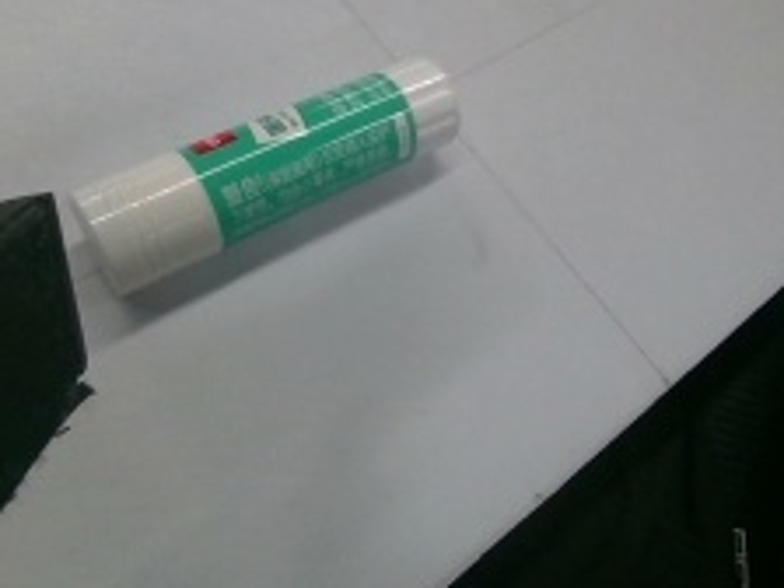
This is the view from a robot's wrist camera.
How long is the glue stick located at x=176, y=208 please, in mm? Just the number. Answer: 95
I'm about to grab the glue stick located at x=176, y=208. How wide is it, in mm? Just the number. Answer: 23
